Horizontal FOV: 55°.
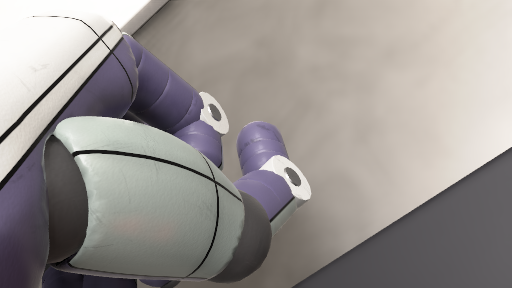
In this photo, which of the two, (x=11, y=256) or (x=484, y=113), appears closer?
(x=11, y=256)

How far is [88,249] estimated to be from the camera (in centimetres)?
8.2

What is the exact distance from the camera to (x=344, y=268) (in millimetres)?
113

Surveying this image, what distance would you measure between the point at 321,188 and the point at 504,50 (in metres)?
0.091

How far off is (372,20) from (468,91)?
0.062 m

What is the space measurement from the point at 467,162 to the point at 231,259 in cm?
11.4

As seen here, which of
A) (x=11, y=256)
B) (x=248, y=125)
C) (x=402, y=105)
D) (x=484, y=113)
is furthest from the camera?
(x=402, y=105)

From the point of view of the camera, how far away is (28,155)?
0.072 metres

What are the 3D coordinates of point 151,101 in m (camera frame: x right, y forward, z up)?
(-0.030, 0.138, 0.012)

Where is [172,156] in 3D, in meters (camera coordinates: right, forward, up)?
(-0.016, 0.091, -0.002)

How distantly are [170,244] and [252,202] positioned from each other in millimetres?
30

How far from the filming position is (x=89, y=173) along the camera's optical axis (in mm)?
80

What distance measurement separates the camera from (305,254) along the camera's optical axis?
0.672ft

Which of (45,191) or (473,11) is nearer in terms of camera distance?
(45,191)

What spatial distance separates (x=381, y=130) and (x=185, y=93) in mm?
97

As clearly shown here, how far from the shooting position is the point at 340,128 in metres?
0.219

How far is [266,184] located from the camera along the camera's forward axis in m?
0.131

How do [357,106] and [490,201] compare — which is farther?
[357,106]

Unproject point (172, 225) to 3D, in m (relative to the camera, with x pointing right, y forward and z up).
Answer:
(-0.015, 0.089, -0.015)

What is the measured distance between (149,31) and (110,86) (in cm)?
24.7

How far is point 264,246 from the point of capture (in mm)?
112

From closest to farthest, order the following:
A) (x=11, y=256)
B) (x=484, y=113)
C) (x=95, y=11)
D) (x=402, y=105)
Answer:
(x=11, y=256), (x=484, y=113), (x=402, y=105), (x=95, y=11)

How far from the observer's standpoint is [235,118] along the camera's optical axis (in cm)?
25.9
